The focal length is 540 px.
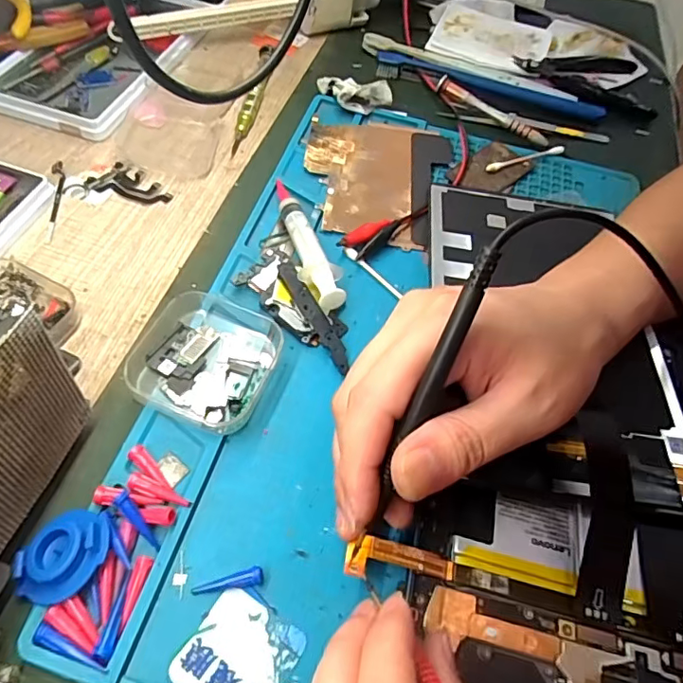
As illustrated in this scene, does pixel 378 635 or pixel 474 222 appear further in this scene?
pixel 474 222

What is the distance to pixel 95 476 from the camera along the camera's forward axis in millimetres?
242

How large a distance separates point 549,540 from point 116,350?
0.731 feet

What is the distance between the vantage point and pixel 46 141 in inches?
13.75

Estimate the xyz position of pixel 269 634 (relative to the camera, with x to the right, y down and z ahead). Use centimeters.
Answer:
(-2.8, 11.1, 21.4)

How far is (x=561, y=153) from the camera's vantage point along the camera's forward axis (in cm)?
38.9

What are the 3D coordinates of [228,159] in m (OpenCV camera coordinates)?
(-0.078, -0.126, 0.359)

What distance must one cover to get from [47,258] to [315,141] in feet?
0.614

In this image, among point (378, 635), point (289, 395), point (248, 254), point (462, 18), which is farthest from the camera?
point (462, 18)

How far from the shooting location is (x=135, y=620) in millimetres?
207

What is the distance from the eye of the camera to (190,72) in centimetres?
40.8

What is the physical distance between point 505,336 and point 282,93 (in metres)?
0.304

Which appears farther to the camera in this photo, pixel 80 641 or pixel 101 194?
pixel 101 194

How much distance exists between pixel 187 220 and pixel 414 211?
0.470 ft

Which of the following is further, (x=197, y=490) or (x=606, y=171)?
(x=606, y=171)

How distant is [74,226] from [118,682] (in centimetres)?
23.7

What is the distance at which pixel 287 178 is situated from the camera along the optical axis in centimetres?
34.1

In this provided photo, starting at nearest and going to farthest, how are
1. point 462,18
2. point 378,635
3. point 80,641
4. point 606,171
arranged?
point 378,635 → point 80,641 → point 606,171 → point 462,18

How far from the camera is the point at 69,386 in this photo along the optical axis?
0.223m

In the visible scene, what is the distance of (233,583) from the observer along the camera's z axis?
21.8cm

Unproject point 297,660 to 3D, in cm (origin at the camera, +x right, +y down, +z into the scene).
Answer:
(-1.7, 11.8, 21.0)

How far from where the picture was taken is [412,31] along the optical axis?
467mm
